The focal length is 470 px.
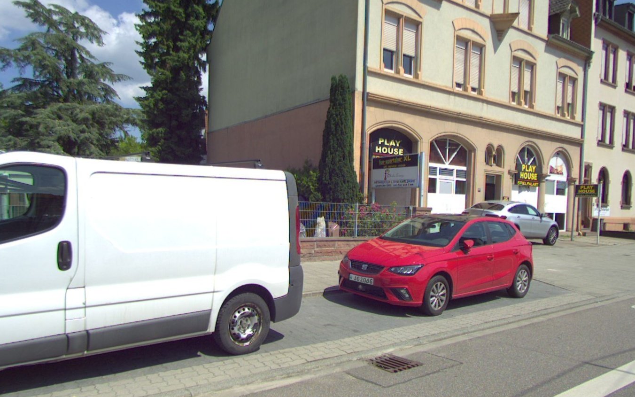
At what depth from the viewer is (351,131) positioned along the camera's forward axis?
15526 mm

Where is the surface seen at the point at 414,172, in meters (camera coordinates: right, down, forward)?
(2.93, -0.74, 14.48)

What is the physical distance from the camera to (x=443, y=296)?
285 inches

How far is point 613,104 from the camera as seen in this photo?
2789 centimetres

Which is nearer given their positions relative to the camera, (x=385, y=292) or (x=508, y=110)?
(x=385, y=292)

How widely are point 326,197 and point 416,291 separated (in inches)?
338

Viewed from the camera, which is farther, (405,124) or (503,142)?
(503,142)

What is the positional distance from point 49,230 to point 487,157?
1965 cm

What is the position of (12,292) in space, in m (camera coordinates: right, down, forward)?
(-2.37, 0.70, 3.44)

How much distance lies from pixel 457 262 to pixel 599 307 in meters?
2.88

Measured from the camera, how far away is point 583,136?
25.3 m

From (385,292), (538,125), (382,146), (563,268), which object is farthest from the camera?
(538,125)

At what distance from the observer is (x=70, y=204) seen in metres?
3.65

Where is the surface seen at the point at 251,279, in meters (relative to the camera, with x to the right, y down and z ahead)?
(-0.71, 0.82, 4.86)

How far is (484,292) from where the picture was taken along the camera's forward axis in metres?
8.71

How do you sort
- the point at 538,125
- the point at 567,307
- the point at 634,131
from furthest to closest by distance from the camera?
the point at 634,131 > the point at 538,125 > the point at 567,307

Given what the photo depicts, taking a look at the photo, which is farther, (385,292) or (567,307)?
(567,307)

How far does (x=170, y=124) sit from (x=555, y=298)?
69.7 ft

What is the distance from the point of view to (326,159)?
15.3m

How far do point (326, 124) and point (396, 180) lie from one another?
290 cm

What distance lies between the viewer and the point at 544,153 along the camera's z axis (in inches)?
923

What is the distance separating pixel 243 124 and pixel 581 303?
56.2ft

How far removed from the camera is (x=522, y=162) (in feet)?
72.9
